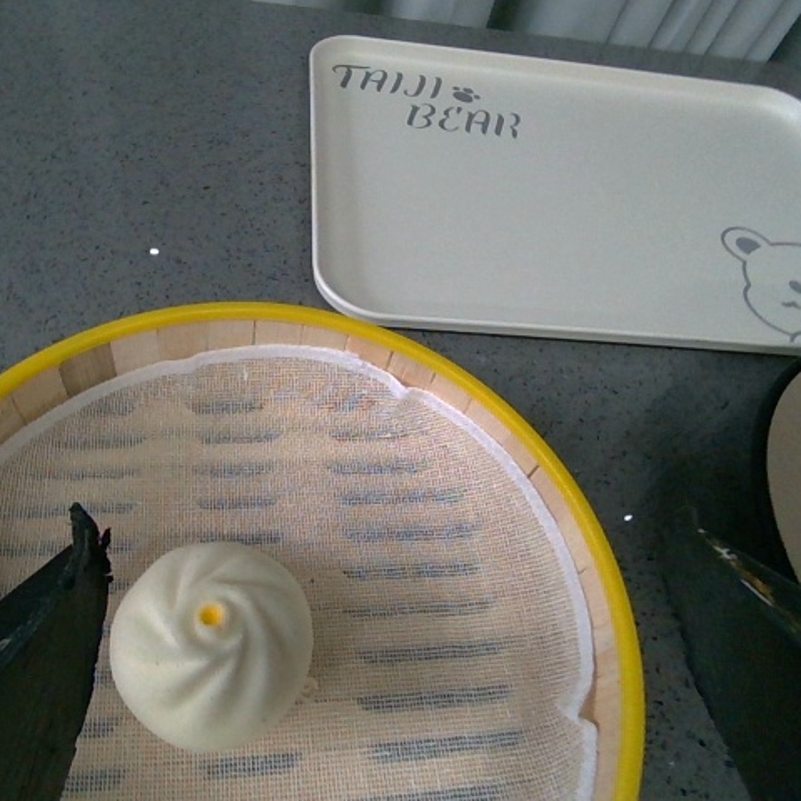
Who is nearer to the camera, the bun or the steamer basket?

bun

What would you say the width of the bun is in inches? Number only.

2.2

